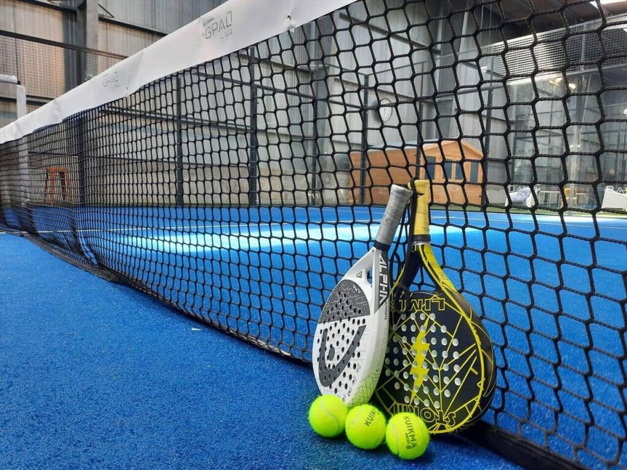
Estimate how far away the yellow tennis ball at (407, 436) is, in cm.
71.0
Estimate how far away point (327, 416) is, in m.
0.735
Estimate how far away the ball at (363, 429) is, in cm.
73.4
